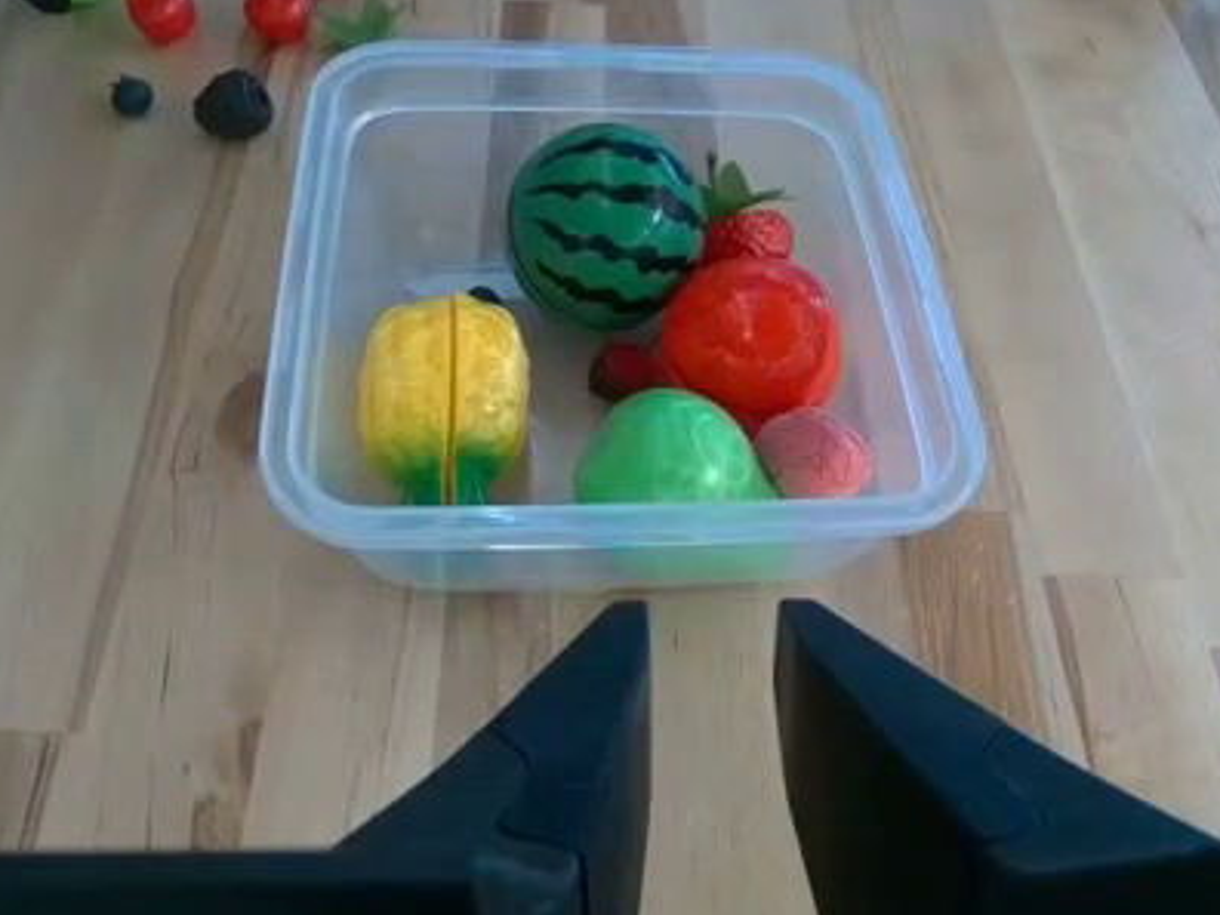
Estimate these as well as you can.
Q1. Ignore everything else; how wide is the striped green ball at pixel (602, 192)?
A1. 2.3 in.

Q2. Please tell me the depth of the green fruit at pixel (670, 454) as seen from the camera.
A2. 10.0 in.

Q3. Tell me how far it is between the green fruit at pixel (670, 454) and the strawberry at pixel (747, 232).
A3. 4.1 in.

